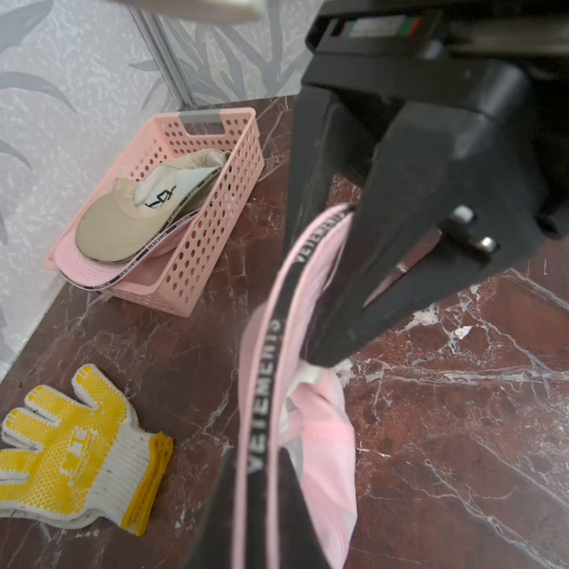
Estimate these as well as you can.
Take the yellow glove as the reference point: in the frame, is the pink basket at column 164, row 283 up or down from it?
up

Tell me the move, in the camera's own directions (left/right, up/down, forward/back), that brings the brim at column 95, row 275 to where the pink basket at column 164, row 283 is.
0.083 meters right; 0.008 meters down; 0.012 meters back

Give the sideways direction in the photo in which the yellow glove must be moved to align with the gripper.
right

